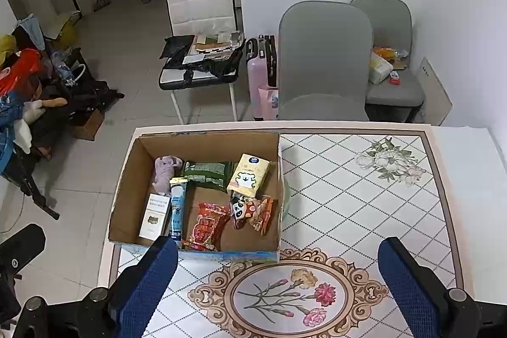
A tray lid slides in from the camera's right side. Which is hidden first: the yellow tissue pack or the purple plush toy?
the yellow tissue pack
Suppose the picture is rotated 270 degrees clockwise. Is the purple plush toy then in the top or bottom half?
bottom
